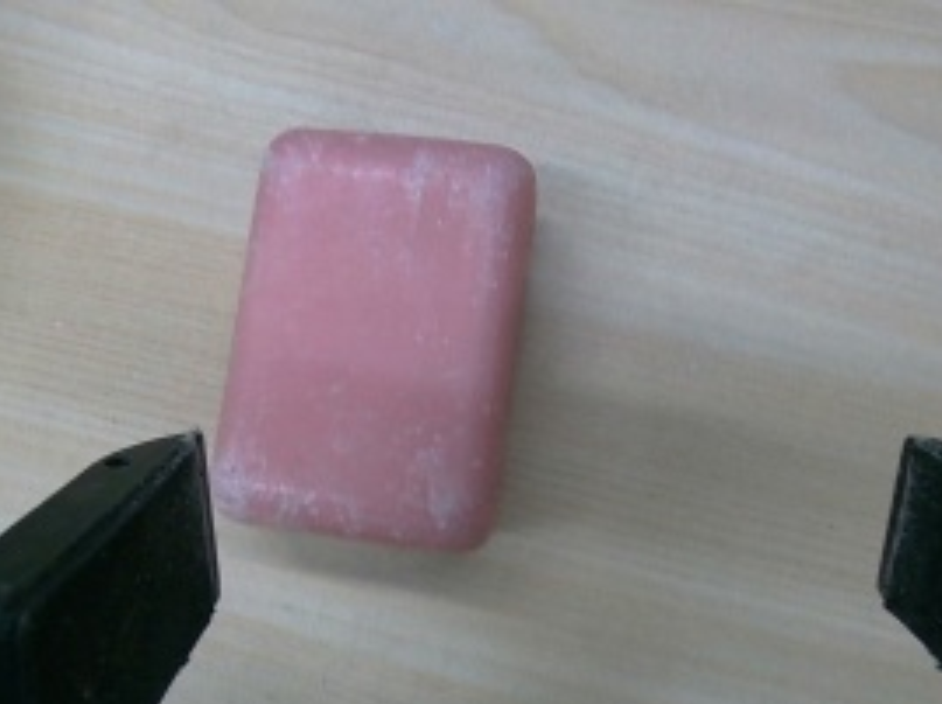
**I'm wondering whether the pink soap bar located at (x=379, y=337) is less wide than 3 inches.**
yes

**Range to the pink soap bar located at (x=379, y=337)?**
around 5.4 inches

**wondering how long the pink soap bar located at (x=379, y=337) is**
around 2.9 inches

